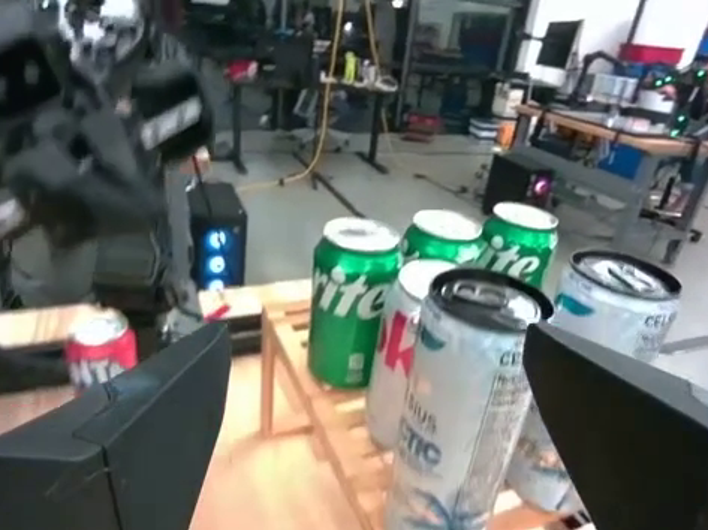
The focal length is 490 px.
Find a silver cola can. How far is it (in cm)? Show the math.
Location: (469, 390)
Opposite edges: (406, 396), (520, 424)
Size in pixels = sqrt((520 - 406)**2 + (424 - 396)**2) = 117 px
Real size ~ 5.1 cm
Depth = focal length * real size / size in pixels = 490 * 5.1 / 117 = 21.4 cm
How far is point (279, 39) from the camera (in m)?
3.633
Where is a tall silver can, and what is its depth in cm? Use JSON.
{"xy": [618, 294], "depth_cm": 23.2}
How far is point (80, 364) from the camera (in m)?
0.477
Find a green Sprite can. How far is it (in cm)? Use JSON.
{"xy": [358, 261], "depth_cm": 32.8}
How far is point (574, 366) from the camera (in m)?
0.088
